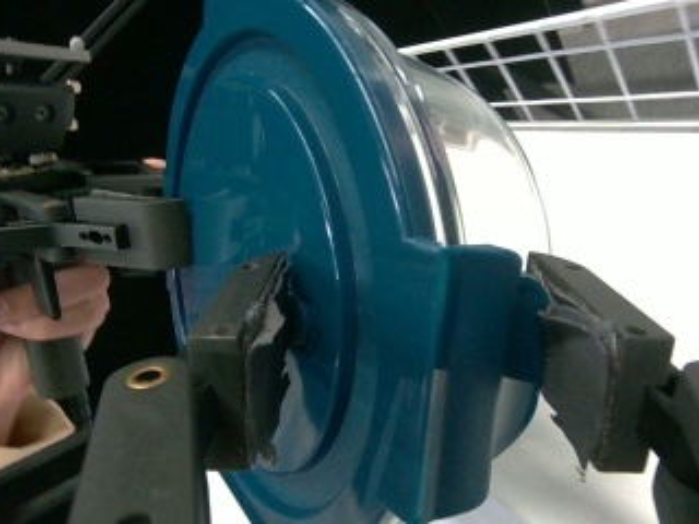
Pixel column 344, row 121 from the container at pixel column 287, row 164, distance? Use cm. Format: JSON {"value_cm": 2.0}
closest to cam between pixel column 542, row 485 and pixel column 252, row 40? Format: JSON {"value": "pixel column 252, row 40"}
